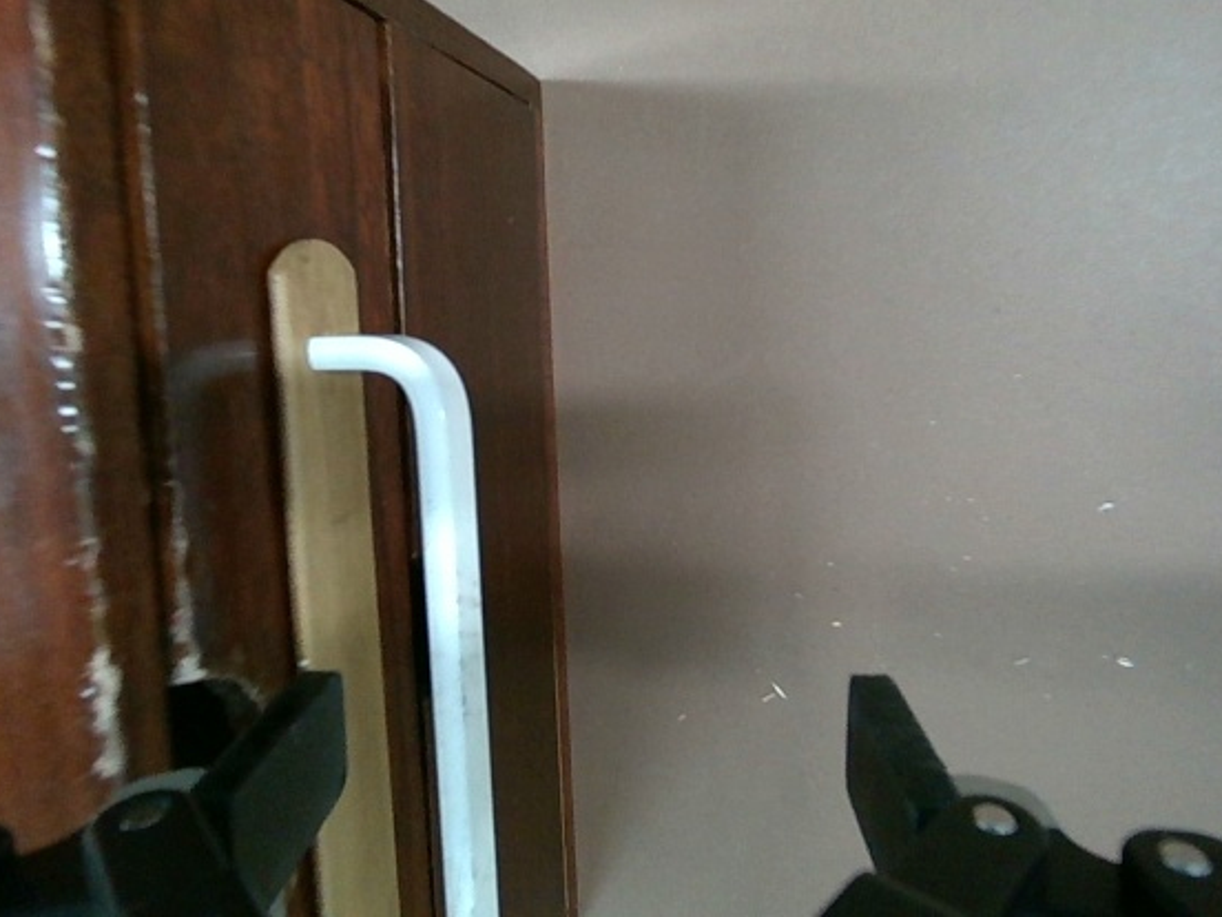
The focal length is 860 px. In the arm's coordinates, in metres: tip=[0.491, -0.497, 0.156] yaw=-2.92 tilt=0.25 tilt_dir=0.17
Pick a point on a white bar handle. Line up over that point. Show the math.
White bar handle: at (432, 386)
Spot straight below the gripper: (729, 525)
Offset right in the picture ≈ -0.035 m
Offset up in the picture ≈ 0.063 m
Picture right, in the arm's axes = (cos(yaw), sin(yaw)) = (cos(-2.92), sin(-2.92)) = (-0.976, -0.220)
Picture up, in the arm's axes = (-sin(yaw), cos(yaw)) = (0.220, -0.976)
Move = offset right * picture right + offset up * picture up = -0.035 * (-0.976, -0.220) + 0.063 * (0.220, -0.976) = (0.048, -0.054) m
Goal = tip + move = (0.491, -0.497) + (0.048, -0.054) = (0.539, -0.551) m
Distance to move = sqrt(0.048^2 + (-0.054)^2) = 0.072 m
Lined up before the move (within 0.02 m)? 0.072 >= 0.02, so no
